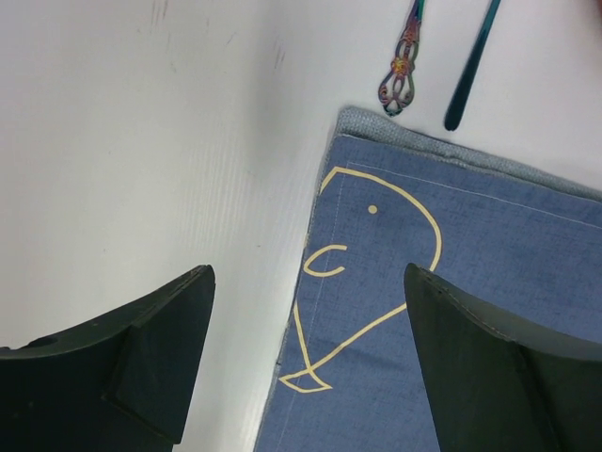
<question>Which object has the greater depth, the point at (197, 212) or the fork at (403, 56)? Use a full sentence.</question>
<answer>Of the point at (197, 212) and the fork at (403, 56), the one farther from the camera is the point at (197, 212).</answer>
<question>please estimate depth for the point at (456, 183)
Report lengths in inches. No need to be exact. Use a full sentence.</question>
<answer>The estimated depth of the point at (456, 183) from the camera is 11 in.</answer>
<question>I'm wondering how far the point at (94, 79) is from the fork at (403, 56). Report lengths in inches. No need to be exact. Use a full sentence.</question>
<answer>The fork at (403, 56) and the point at (94, 79) sit about 9 in from each other.</answer>
